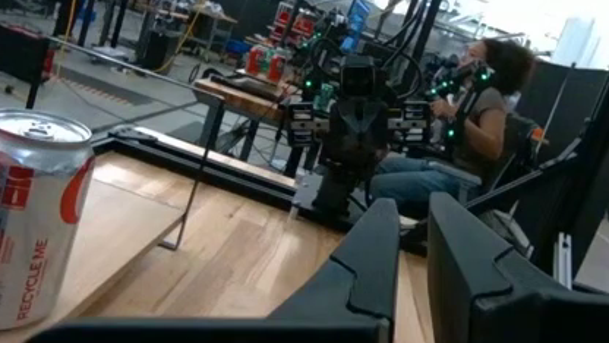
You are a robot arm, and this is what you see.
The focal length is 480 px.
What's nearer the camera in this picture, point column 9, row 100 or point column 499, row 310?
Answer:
Point column 499, row 310
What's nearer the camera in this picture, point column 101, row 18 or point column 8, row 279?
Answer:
Point column 8, row 279
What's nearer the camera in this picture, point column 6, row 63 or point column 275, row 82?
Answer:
Point column 275, row 82
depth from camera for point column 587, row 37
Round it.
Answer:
14 feet
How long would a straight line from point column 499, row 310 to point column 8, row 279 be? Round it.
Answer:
1 foot
